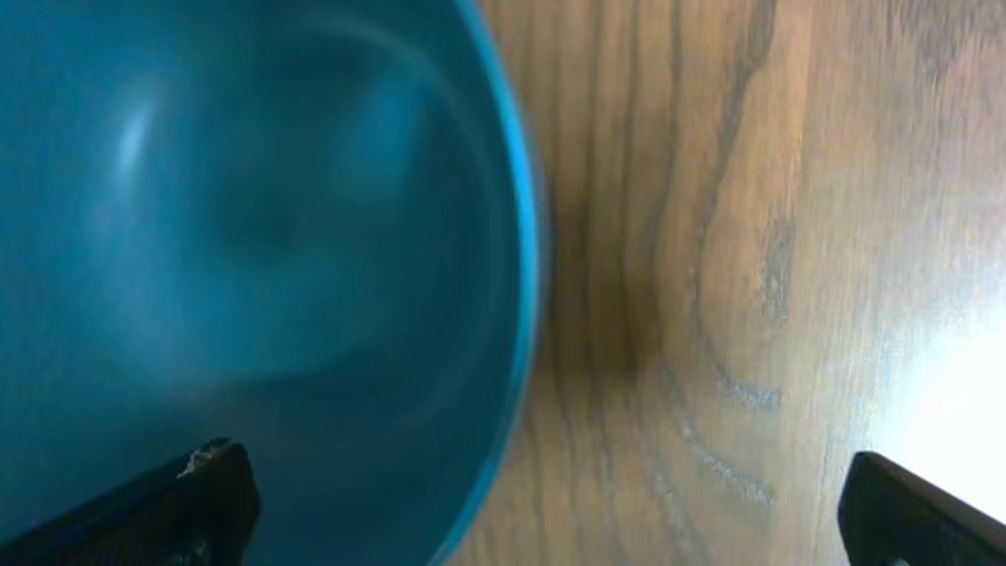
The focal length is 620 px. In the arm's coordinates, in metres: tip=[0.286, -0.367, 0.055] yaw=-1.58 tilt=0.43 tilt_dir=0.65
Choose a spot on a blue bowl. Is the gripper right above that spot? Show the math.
Blue bowl: pixel (244, 254)
Going straight down, the gripper lands at: (607, 388)
Error right in the picture ≈ -0.107 m
Error up in the picture ≈ 0.032 m
Picture right, in the arm's axes = (cos(yaw), sin(yaw)) = (cos(-1.58), sin(-1.58)) = (-0.009, -1.000)
Picture up, in the arm's axes = (-sin(yaw), cos(yaw)) = (1.000, -0.009)
Move = error right * picture right + error up * picture up = -0.107 * (-0.009, -1.000) + 0.032 * (1.000, -0.009) = (0.033, 0.107) m
New position = tip + move = (0.286, -0.367) + (0.033, 0.107) = (0.319, -0.260) m
Distance to move = sqrt(0.033^2 + 0.107^2) = 0.112 m
Lined up (within 0.02 m)? 0.112 >= 0.02, so no
